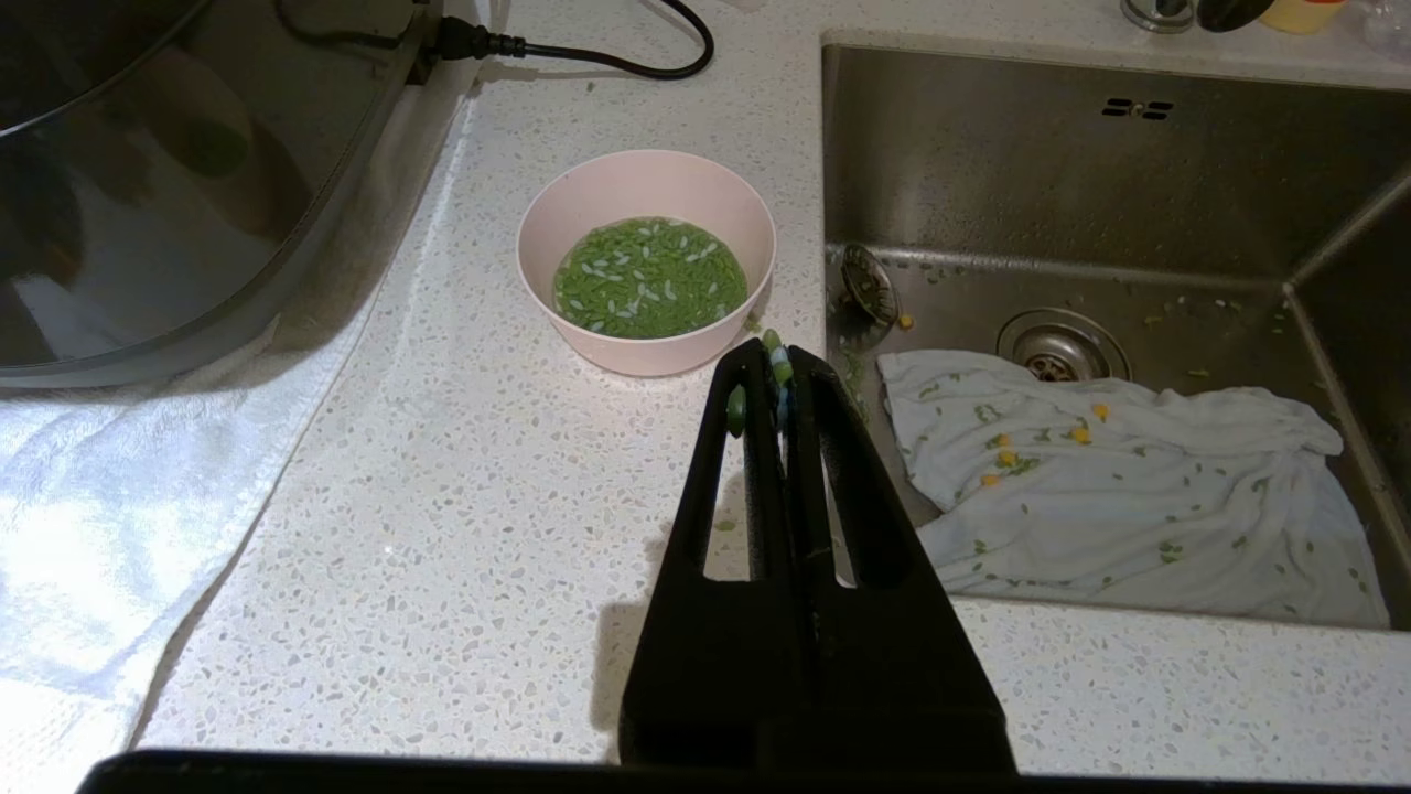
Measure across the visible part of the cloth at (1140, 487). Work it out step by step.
True size ~ 35.9 cm
Edge pixels: (905, 468), (1352, 505)
Size in pixels = sqrt((1352 - 905)**2 + (505 - 468)**2) = 449 px
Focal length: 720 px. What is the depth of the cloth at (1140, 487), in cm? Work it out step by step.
Distance = focal length * true size / size in pixels = 720 * 35.9 / 449 = 57.6 cm
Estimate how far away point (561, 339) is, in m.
0.36
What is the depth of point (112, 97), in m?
0.21
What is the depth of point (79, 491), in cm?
30.3
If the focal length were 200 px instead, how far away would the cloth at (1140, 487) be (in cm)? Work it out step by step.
Distance = focal length * true size / size in pixels = 200 * 35.9 / 449 = 16.0 cm
